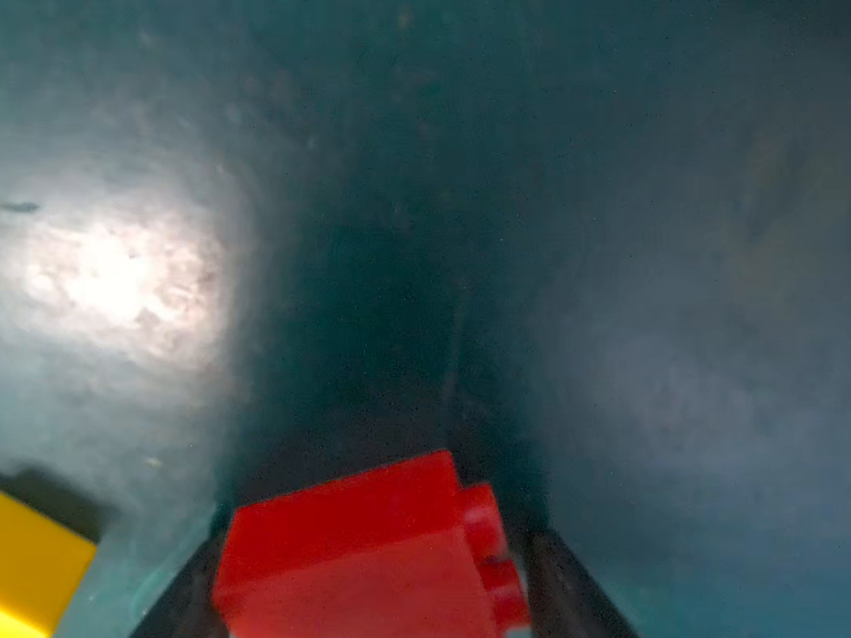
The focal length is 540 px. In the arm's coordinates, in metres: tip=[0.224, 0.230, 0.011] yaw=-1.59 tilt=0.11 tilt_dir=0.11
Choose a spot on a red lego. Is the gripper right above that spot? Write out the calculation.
Red lego: pixel (367, 595)
Where the gripper would land: (359, 570)
Error right in the image ≈ 0.001 m
Error up in the image ≈ 0.008 m, after correcting for the viewing angle (in raw pixels, the point is below the landing spot)
Image right, in the arm's axes = (cos(yaw), sin(yaw)) = (cos(-1.59), sin(-1.59)) = (-0.019, -1.000)
Image up, in the arm's axes = (-sin(yaw), cos(yaw)) = (1.000, -0.019)
Move = error right × image right + error up × image up = 0.001 × (-0.019, -1.000) + 0.008 × (1.000, -0.019) = (0.008, -0.001) m
New position = tip + move = (0.224, 0.230) + (0.008, -0.001) = (0.232, 0.229) m
Length of the move = √(0.008² + (-0.001)²) = 0.008 m
Lined up (within 0.02 m)? 0.008 < 0.02, so yes
